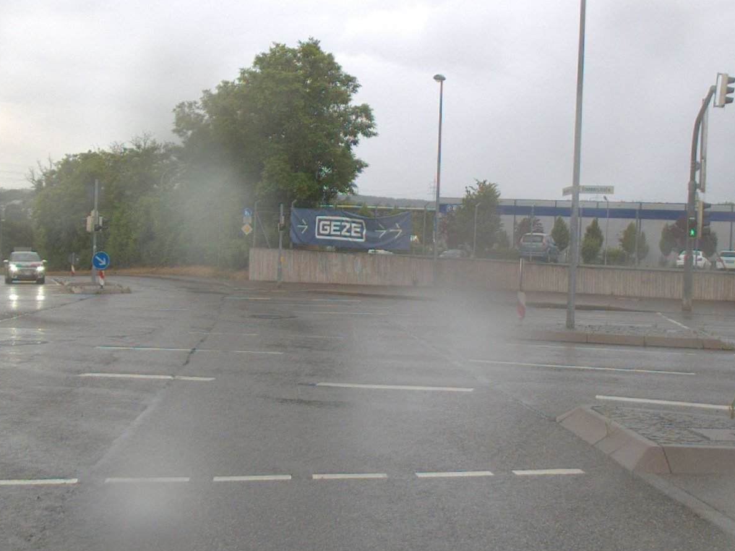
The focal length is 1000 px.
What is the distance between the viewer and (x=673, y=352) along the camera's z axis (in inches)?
655

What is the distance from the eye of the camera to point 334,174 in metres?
48.9

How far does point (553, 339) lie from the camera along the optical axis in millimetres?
18371

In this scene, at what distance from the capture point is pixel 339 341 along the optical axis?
56.8ft

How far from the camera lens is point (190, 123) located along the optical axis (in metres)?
57.7

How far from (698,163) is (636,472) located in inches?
1027

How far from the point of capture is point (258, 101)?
47.9 meters

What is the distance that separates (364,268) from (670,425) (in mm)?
33941

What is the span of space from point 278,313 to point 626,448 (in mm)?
17553

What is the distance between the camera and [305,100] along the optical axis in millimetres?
47336

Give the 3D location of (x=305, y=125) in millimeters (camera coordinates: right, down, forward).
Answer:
(-2936, -6749, 47080)

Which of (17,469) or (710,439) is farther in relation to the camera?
(710,439)

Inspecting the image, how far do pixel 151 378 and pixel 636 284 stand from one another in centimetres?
2558

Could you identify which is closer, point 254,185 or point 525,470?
point 525,470

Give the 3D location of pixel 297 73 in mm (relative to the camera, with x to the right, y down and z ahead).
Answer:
(-3376, -9321, 48030)

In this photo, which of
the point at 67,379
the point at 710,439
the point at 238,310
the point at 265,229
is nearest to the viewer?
the point at 710,439

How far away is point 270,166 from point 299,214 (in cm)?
381

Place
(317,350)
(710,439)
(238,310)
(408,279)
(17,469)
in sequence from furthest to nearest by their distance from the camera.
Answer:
(408,279) → (238,310) → (317,350) → (710,439) → (17,469)

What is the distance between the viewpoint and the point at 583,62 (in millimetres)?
19636

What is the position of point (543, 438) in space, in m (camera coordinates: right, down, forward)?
(1.44, 1.27, 8.24)

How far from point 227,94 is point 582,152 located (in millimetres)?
40181

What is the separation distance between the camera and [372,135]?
50.3m

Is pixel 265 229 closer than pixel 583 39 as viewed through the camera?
No
